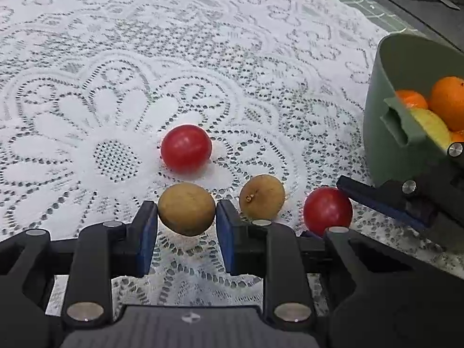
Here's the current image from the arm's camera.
the yellow-green fruit at 184,207 observed depth - 147 mm.
the red cherry tomato at 187,145 aperture needed - 32 mm.
distance camera to the green bowl - 260 mm.
